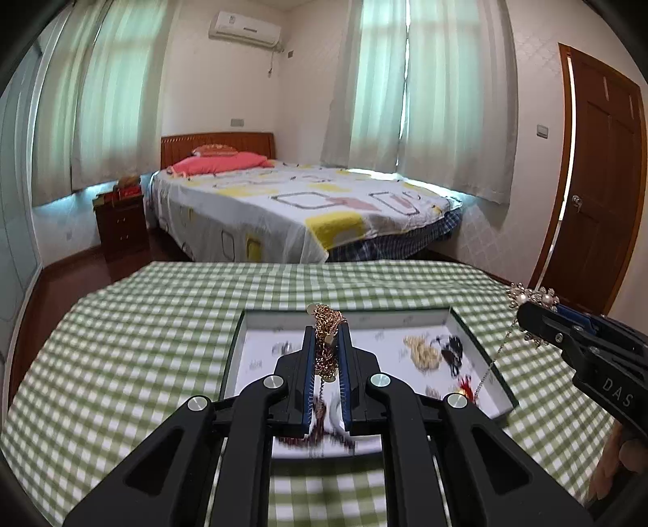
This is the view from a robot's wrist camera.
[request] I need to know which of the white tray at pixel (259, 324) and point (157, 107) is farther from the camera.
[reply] Point (157, 107).
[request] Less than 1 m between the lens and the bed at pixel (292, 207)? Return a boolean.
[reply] True
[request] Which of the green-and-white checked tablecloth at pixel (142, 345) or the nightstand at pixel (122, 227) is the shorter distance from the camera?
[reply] The green-and-white checked tablecloth.
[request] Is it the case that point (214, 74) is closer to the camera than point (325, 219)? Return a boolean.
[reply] False
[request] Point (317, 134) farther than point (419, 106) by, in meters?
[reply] 0.79 m.
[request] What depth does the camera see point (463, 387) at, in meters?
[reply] 0.27 m.
